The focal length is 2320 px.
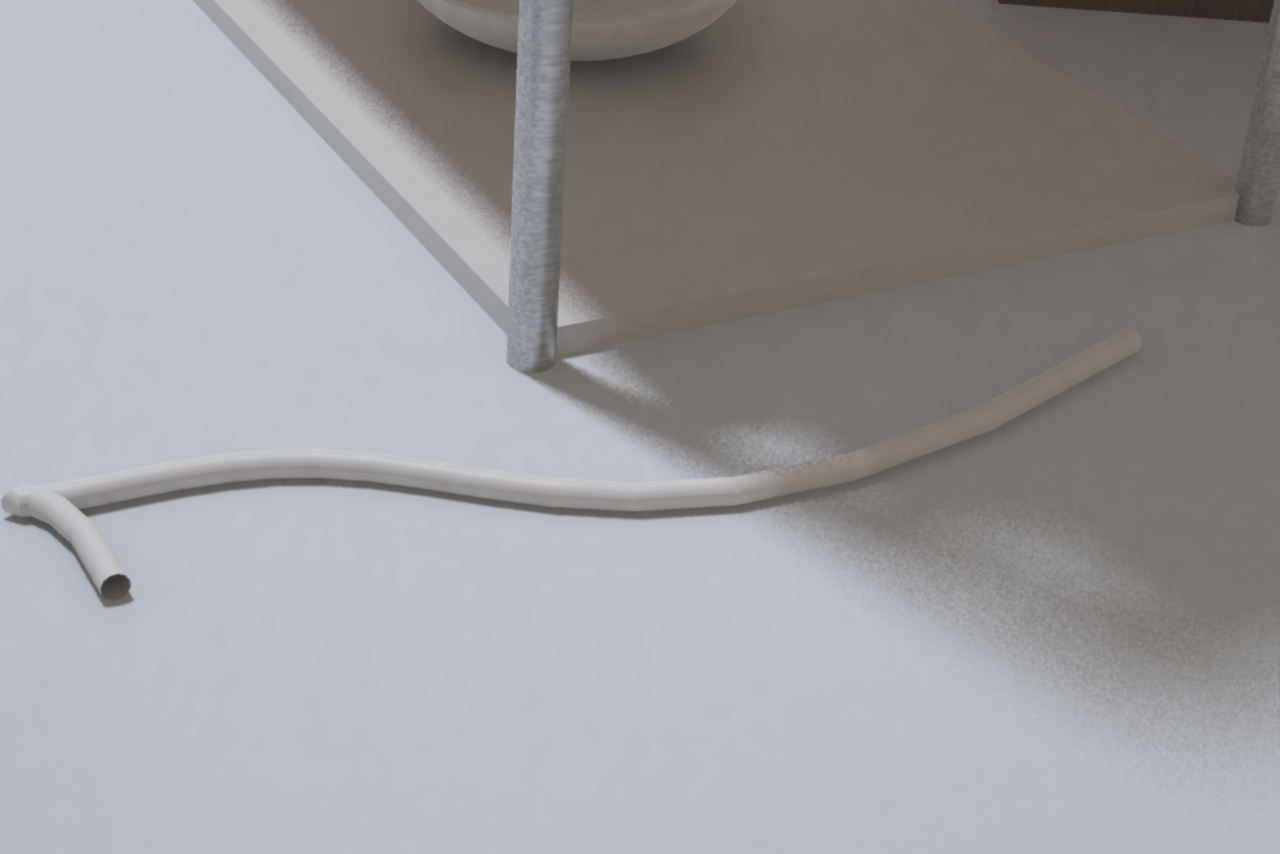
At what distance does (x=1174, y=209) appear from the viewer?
0.638 metres

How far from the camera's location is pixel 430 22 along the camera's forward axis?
0.722 meters

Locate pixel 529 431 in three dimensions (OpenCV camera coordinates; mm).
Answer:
(-25, 1, 530)

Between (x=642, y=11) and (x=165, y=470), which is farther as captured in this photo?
(x=642, y=11)

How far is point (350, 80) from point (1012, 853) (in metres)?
0.353

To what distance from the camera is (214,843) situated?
1.326ft

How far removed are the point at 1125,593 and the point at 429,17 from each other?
334 mm

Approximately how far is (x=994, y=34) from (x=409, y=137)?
0.207m

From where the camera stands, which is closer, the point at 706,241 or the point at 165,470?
the point at 165,470

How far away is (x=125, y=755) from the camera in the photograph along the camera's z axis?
0.423m

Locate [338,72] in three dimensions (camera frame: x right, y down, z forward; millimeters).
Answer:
(-89, -105, 684)

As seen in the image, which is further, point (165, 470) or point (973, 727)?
point (165, 470)

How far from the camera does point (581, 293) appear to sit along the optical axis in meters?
0.573

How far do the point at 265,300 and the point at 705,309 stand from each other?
10.9 centimetres

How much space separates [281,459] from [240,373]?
0.049 m

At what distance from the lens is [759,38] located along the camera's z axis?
728 mm

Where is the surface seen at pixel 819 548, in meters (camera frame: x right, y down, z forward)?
(0.038, 0.026, 0.496)

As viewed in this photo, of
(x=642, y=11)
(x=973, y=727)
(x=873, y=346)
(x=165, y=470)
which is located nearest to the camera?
(x=973, y=727)

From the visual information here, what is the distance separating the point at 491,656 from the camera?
0.456m

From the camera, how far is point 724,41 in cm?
72.4

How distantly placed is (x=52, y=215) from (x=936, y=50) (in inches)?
11.09

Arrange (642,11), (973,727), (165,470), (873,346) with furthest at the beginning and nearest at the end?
(642,11) → (873,346) → (165,470) → (973,727)

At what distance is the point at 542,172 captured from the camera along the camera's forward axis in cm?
52.6
